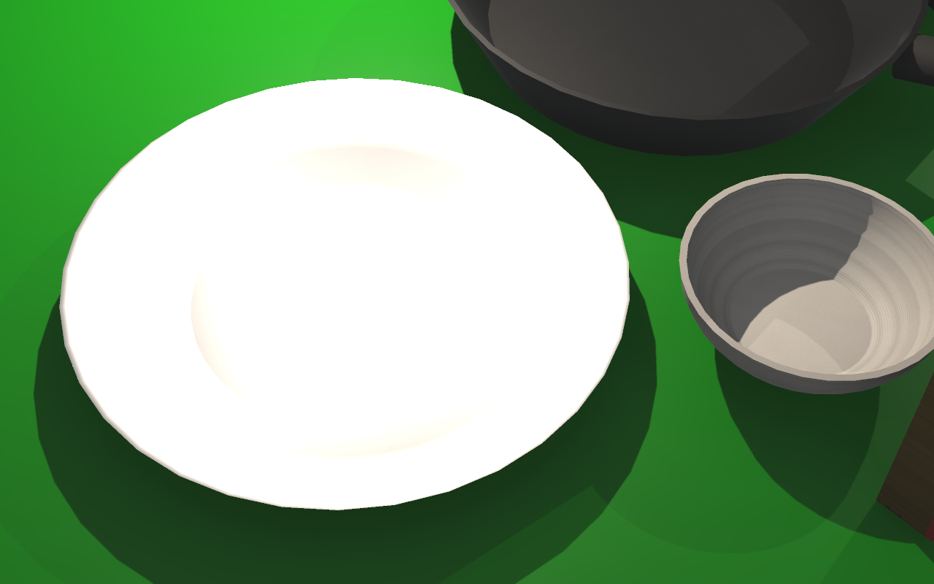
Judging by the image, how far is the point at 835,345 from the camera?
0.567 m

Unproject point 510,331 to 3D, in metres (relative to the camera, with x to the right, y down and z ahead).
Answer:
(0.018, 0.016, 0.568)

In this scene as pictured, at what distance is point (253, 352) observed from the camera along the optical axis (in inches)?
22.08

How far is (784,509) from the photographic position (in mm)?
521

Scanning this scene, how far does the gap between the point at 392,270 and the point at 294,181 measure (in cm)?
6.9

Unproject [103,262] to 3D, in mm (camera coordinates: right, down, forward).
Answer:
(-151, -12, 572)

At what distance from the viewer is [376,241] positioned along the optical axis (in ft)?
1.973

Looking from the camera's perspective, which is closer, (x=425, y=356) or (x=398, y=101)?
(x=425, y=356)

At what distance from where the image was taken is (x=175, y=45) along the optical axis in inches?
27.21

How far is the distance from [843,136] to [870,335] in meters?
0.125

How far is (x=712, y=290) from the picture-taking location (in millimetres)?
576

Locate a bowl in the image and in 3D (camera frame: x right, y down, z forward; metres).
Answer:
(811, 282), at (0.148, -0.004, 0.589)

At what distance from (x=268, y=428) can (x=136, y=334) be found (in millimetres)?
71

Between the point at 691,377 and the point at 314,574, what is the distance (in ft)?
0.568

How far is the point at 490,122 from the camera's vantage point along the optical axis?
62.6 centimetres

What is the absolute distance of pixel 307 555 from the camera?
0.506 meters

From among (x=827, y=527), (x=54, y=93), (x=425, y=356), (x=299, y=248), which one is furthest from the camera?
(x=54, y=93)

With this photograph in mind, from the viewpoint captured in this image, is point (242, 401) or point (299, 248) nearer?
point (242, 401)
